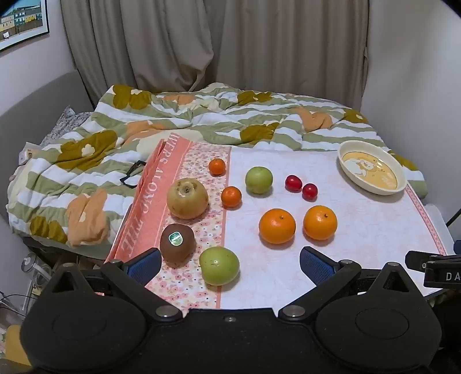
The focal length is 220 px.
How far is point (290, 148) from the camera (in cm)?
79.0
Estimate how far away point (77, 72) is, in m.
1.09
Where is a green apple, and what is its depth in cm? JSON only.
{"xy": [219, 264], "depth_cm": 26.4}
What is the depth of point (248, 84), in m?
1.42
